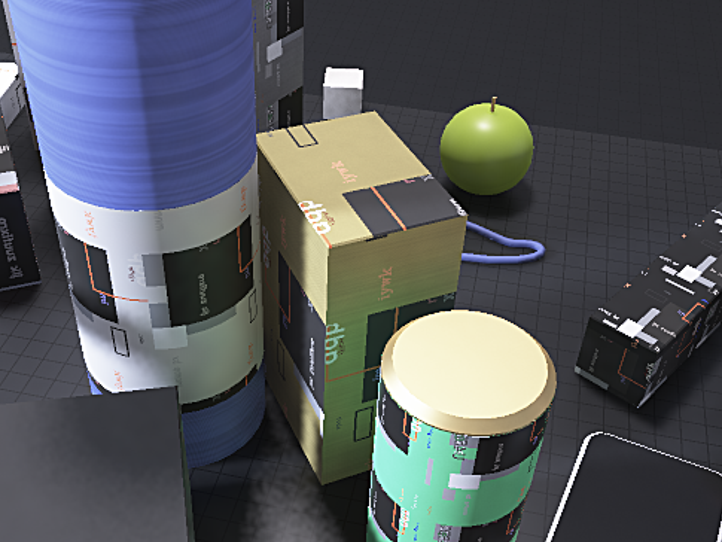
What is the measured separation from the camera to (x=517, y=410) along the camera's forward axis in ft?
1.094

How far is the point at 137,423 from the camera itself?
1.265ft

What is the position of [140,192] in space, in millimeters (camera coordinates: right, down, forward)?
(-83, -29, 356)

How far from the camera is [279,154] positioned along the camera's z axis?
16.23 inches

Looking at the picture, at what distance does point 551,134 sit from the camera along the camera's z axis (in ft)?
2.380

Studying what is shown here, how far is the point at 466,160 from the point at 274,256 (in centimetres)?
22.8

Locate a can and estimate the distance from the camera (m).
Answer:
[454, 454], 0.336 m

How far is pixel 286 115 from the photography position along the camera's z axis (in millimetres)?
541

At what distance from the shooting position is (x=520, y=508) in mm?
377

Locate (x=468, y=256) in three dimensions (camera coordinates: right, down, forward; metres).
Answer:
(0.067, -0.009, 0.595)

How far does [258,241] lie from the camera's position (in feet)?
1.377

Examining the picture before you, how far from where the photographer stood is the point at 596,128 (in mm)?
2121
